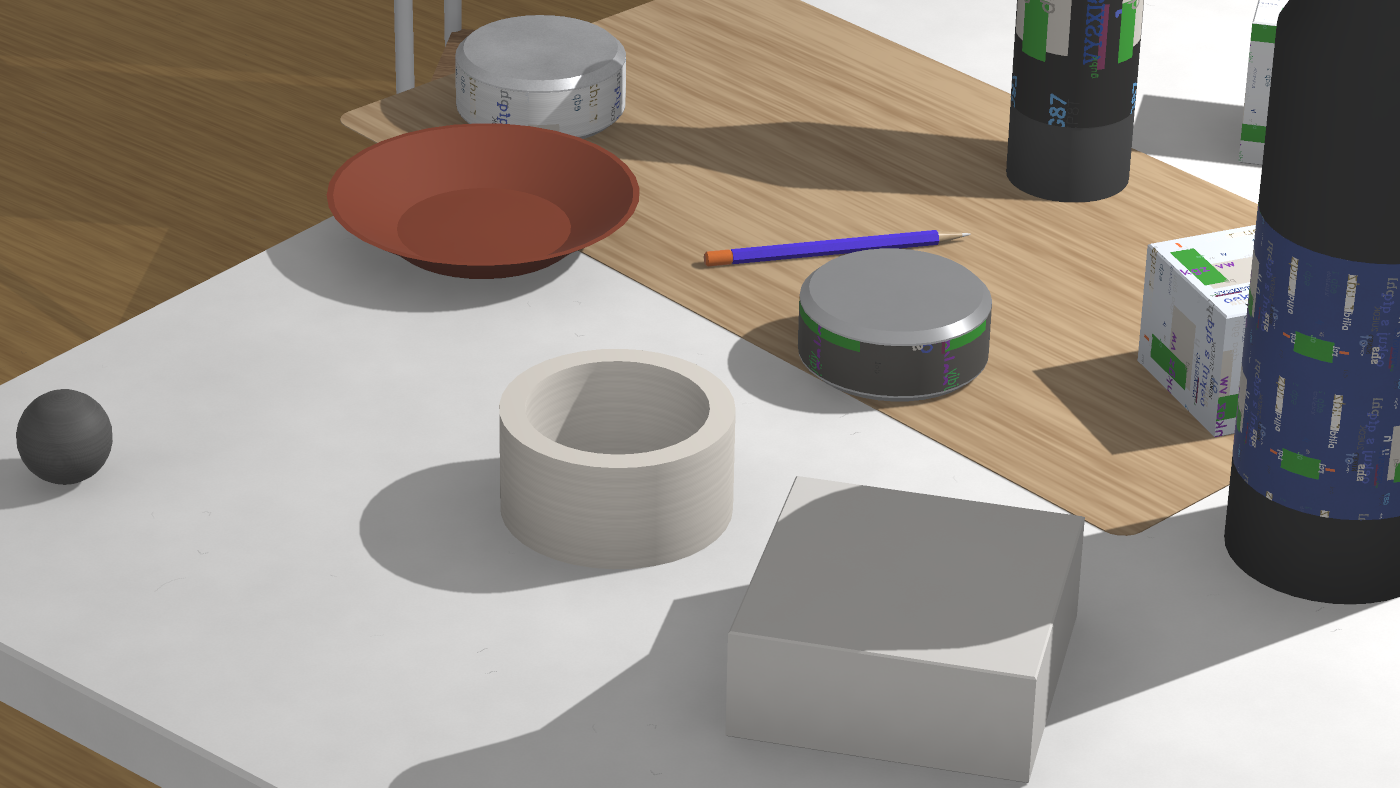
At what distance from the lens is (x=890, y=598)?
4.672 feet

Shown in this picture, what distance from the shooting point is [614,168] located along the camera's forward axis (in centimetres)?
179.1

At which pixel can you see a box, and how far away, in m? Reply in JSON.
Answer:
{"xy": [905, 628], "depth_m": 1.407}

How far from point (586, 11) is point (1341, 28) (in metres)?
2.855

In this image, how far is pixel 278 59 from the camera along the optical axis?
409.8 cm

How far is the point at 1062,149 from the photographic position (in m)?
1.801

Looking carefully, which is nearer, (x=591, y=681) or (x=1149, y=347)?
(x=591, y=681)

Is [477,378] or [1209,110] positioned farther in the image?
[1209,110]

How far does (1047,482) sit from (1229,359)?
0.315ft

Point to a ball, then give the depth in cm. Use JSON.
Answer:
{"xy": [64, 436], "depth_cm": 155.1}

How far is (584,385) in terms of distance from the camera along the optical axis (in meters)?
1.580

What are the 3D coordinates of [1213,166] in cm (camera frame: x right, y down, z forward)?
(25.3, -11.2, 185.3)

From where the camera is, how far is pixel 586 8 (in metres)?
4.228

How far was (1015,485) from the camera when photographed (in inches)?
62.54

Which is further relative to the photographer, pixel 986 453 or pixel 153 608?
pixel 986 453

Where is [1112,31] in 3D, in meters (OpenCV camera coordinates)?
(0.194, -0.171, 1.772)

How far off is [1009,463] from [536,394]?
206 mm

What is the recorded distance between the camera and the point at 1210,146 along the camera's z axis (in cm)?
187.2

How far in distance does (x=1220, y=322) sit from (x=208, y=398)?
1.438 feet
